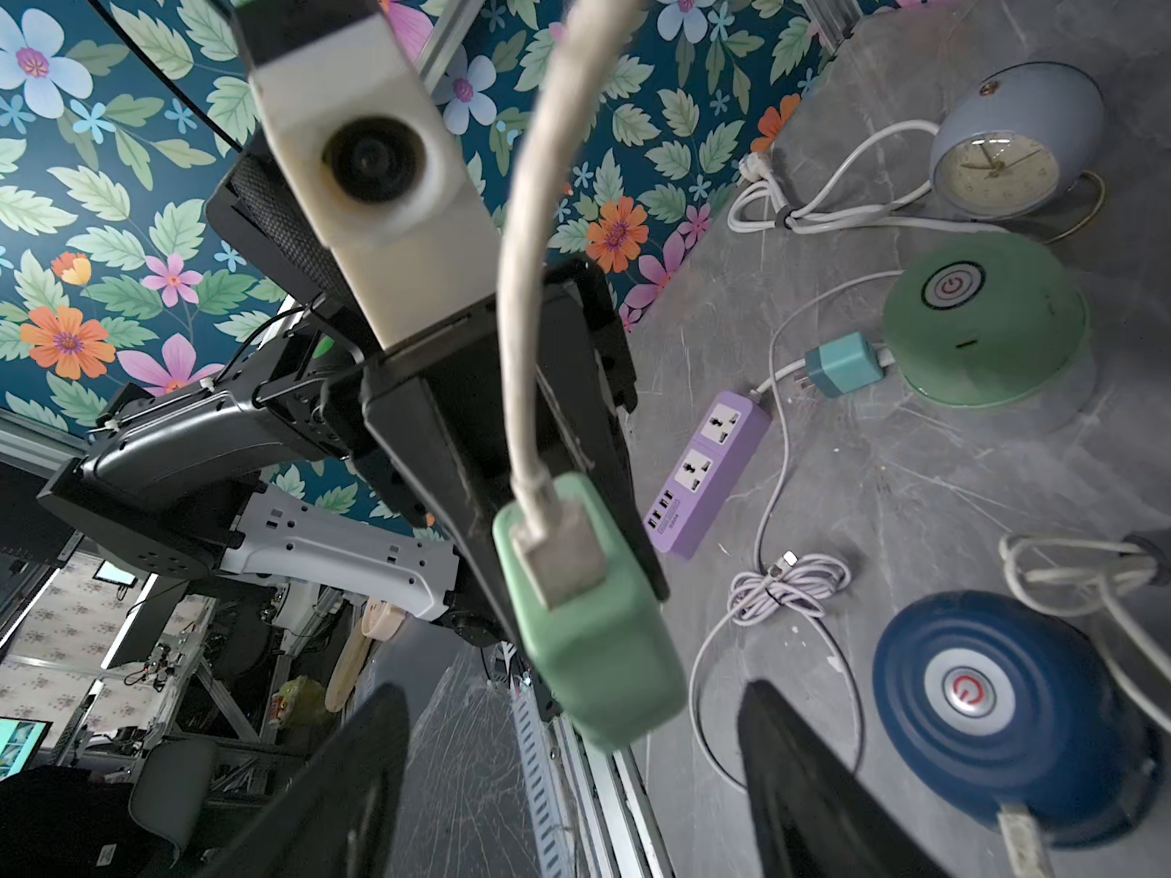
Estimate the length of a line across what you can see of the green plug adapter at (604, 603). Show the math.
Real size: about 2.4 cm
Endpoints: (525, 646), (648, 580)
Size in pixels = sqrt((648 - 525)^2 + (646 - 580)^2) = 140 px
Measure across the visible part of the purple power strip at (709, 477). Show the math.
Real size: about 5.6 cm
Endpoints: (678, 459), (730, 490)
Size in pixels = sqrt((730 - 678)^2 + (490 - 459)^2) = 61 px
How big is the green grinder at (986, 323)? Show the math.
Real size: about 13.4 cm
Endpoints: (945, 246), (1044, 432)
Size in pixels = sqrt((1044 - 945)^2 + (432 - 246)^2) = 211 px
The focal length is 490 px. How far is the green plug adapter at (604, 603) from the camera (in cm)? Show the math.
Depth = focal length * real size / size in pixels = 490 * 2.4 / 140 = 8.4 cm
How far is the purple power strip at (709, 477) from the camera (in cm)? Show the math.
Depth = focal length * real size / size in pixels = 490 * 5.6 / 61 = 45.0 cm
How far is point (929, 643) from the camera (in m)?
0.21
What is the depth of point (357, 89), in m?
0.09
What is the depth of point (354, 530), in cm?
46.2
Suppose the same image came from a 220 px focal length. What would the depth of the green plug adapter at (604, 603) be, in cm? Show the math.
Depth = focal length * real size / size in pixels = 220 * 2.4 / 140 = 3.8 cm
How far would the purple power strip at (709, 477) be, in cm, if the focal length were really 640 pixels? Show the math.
Depth = focal length * real size / size in pixels = 640 * 5.6 / 61 = 58.8 cm
